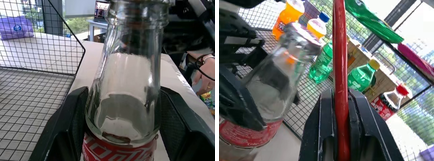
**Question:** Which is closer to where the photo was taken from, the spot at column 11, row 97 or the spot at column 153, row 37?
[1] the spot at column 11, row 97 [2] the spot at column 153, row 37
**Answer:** [2]

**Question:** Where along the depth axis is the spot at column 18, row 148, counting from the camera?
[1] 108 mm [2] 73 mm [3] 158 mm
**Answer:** [3]

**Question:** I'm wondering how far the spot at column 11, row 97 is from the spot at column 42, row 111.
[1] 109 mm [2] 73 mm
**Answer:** [2]

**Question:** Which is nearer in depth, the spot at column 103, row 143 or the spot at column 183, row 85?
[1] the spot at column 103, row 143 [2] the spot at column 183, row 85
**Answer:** [1]

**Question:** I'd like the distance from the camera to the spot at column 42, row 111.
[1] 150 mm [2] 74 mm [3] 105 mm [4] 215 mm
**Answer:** [4]

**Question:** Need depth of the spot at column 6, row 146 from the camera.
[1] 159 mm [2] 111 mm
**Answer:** [1]

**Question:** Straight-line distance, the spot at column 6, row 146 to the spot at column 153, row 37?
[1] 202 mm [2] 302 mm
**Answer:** [1]

